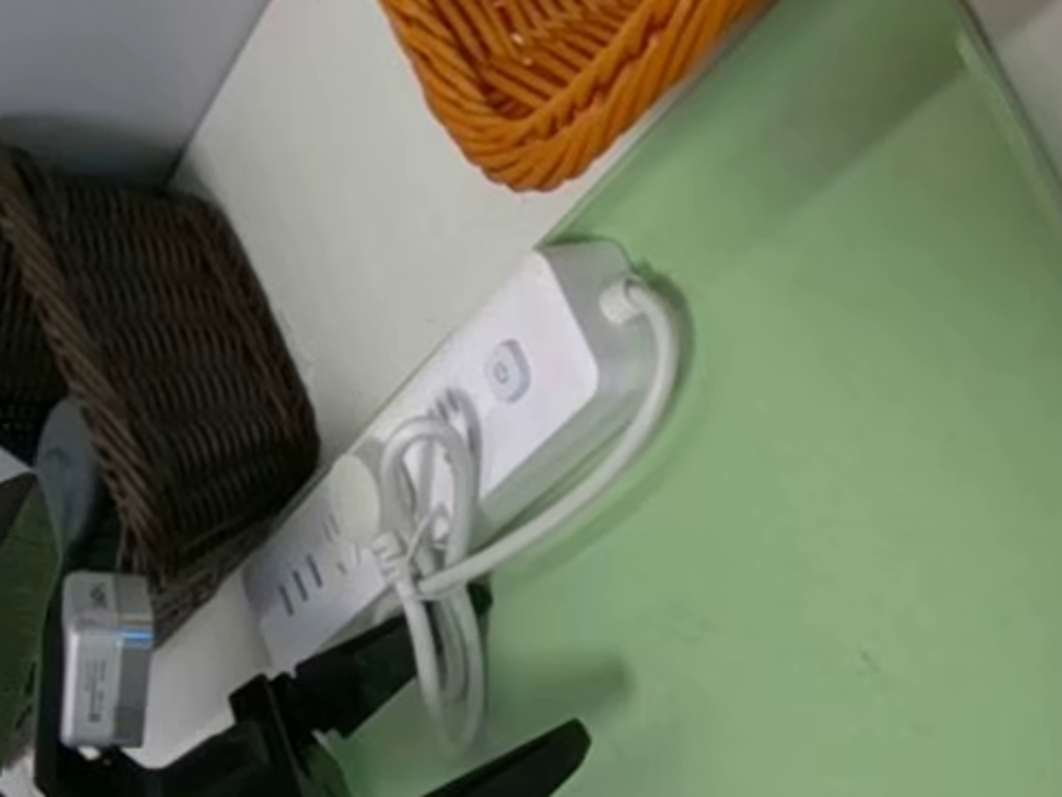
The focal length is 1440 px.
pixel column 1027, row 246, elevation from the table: 0.000 meters
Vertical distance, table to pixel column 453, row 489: 0.038 meters
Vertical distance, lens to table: 0.302 meters
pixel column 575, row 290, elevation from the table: 0.027 meters
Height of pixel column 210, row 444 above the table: 0.056 meters
